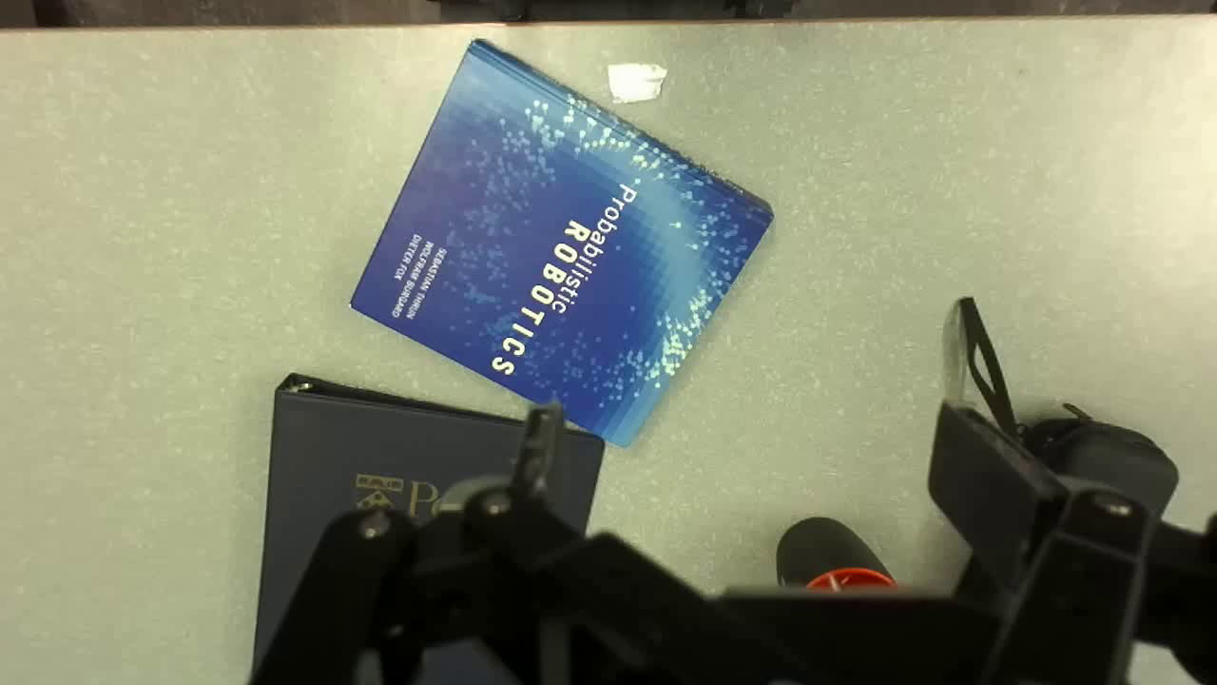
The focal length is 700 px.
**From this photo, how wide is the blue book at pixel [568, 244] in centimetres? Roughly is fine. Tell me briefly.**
Close to 23 centimetres.

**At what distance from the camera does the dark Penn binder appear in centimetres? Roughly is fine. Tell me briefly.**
That's 56 centimetres.

